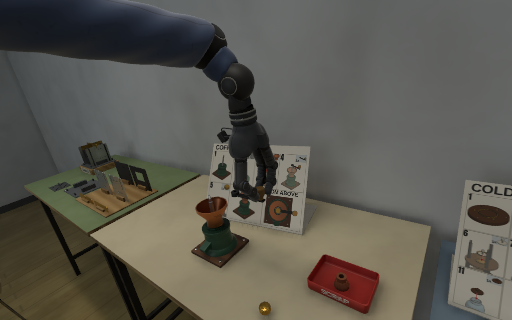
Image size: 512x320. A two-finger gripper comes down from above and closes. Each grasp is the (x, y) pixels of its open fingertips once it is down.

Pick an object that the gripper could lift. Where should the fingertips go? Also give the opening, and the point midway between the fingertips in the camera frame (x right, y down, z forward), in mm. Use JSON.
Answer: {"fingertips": [[254, 313], [275, 309]], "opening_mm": 51, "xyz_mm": [22, 362, 614]}

